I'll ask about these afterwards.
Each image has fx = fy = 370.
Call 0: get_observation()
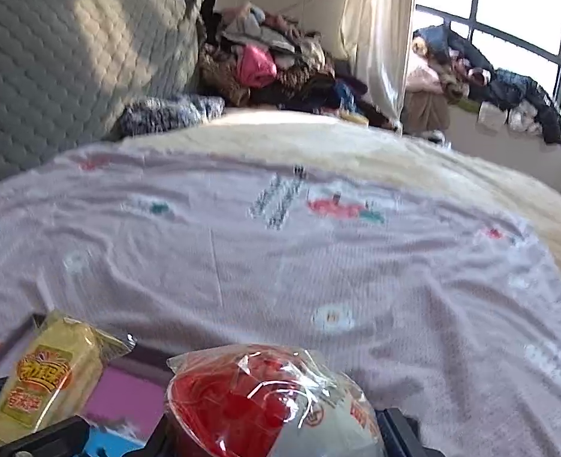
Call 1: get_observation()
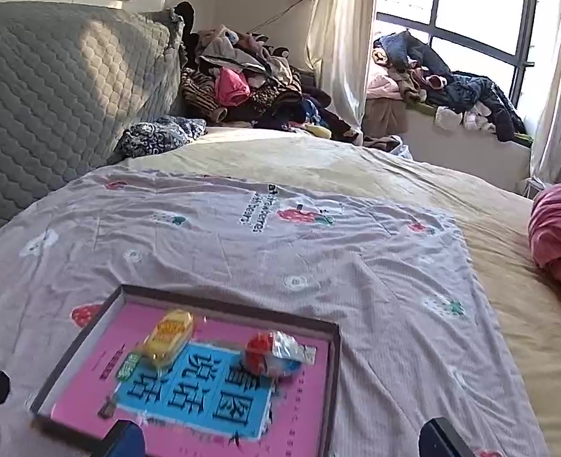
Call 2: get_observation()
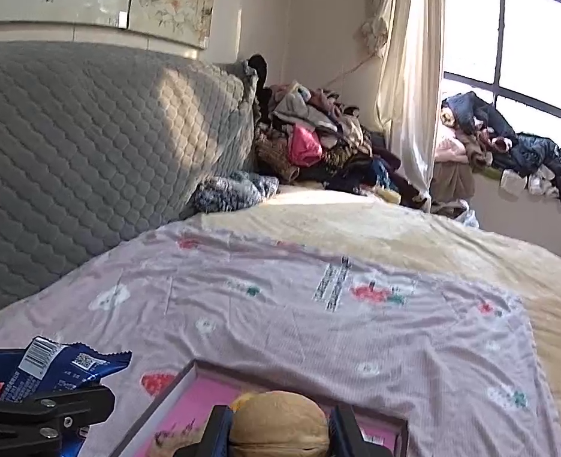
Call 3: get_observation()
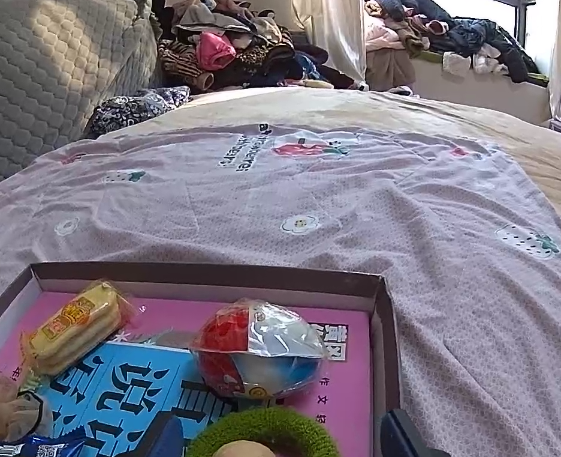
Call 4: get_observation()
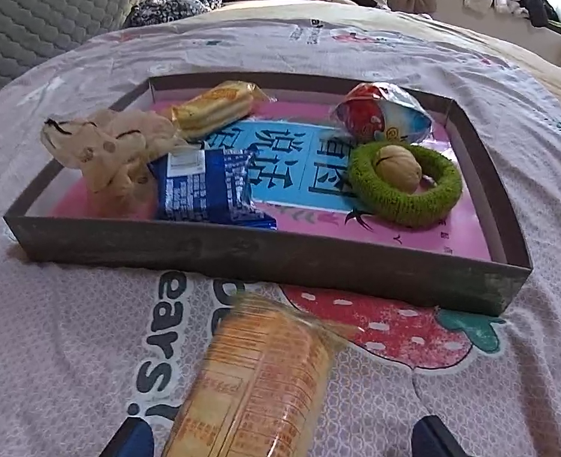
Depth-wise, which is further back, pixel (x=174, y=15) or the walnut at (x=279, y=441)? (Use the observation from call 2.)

Pixel (x=174, y=15).

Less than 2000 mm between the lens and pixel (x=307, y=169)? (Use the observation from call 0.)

Yes.

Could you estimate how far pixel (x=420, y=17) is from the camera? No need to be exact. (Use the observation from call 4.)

1233 mm.

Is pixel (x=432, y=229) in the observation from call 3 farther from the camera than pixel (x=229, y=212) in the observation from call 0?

No.

